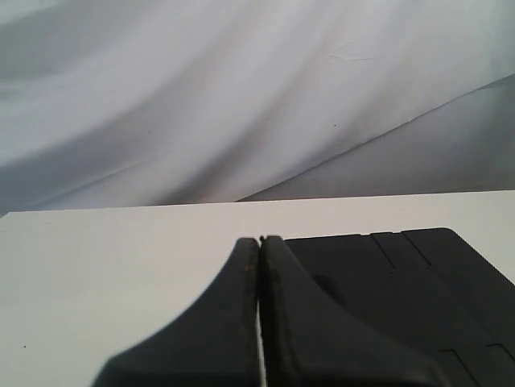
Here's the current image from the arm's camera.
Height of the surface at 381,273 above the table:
58 millimeters
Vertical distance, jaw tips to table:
229 millimeters
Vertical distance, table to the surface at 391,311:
59 millimeters
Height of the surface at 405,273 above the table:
57 millimeters
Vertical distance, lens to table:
302 millimeters
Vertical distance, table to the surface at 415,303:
58 millimeters
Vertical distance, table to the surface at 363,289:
58 millimeters
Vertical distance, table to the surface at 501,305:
53 millimeters
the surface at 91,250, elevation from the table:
0 millimeters
